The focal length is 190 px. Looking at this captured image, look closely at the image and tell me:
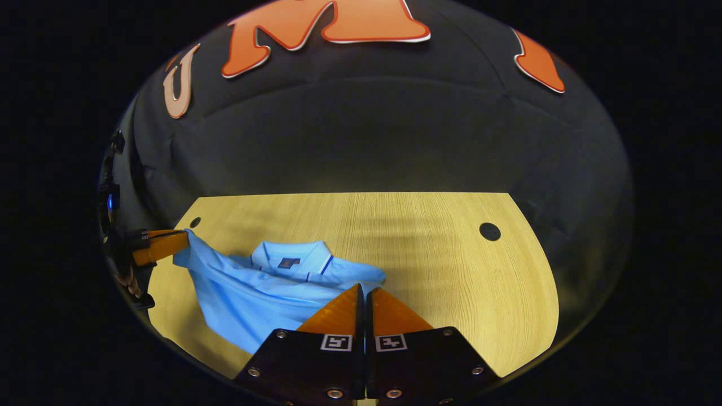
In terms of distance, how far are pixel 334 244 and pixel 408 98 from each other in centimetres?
30.8

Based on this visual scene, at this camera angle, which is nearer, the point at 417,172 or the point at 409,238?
the point at 409,238

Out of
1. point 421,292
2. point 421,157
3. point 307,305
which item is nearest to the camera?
point 307,305

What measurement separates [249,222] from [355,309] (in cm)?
39.1

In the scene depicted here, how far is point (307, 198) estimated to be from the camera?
42.7 centimetres

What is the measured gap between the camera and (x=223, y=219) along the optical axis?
1.298 ft

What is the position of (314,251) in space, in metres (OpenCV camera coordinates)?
(-0.083, 0.085, 0.299)

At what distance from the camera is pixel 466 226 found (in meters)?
0.32

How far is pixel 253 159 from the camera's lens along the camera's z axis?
13.91 inches

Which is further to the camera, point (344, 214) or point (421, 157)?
point (344, 214)

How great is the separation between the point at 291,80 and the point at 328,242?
33.2cm

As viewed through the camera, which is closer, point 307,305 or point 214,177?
point 307,305

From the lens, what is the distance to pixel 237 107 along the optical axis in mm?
239

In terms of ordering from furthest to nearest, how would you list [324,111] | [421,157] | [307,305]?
[421,157]
[324,111]
[307,305]

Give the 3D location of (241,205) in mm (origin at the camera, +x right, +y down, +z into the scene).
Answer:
(-341, -8, 433)

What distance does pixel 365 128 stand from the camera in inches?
11.11

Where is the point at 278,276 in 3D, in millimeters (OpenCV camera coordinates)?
(-144, 133, 268)

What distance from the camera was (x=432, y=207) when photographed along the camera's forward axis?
1.205 feet

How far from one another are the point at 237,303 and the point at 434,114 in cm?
47.3

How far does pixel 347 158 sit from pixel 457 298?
34.0 cm

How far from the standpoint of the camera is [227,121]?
264 millimetres

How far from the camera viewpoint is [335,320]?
0.284 ft

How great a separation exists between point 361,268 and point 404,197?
0.21 metres
